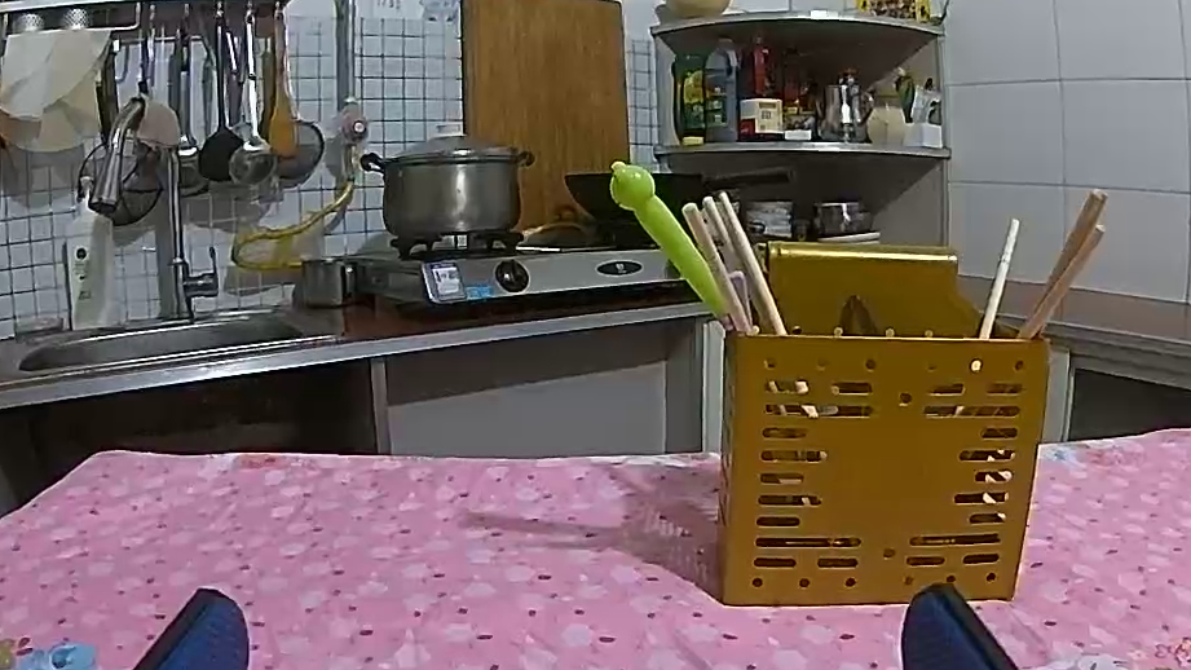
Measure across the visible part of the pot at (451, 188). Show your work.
True size ≈ 17.3 cm
Opposite edges: (444, 135), (456, 236)
Size in pixels = √((456 − 444)² + (236 − 135)²) = 102 px
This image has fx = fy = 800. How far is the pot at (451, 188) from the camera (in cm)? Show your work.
Distance = focal length × true size / size in pixels = 800 × 17.3 / 102 = 135.7 cm
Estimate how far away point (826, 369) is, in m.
0.34
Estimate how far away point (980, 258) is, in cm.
178.7
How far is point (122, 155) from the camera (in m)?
1.09
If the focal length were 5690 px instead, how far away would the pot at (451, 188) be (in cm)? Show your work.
Distance = focal length × true size / size in pixels = 5690 × 17.3 / 102 = 965.1 cm
